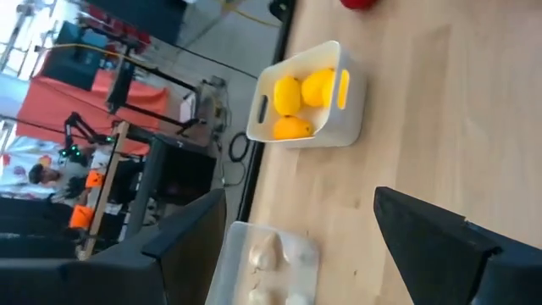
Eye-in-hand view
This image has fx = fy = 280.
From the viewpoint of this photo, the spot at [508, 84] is 28.0 cm away.
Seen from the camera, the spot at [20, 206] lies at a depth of 252.4 cm.
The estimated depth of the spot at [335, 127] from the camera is 37.1 cm.
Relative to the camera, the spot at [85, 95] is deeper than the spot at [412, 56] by 220.4 cm.
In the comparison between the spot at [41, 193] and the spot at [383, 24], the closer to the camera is the spot at [383, 24].
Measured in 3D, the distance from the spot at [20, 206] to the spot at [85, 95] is 119.0 cm.
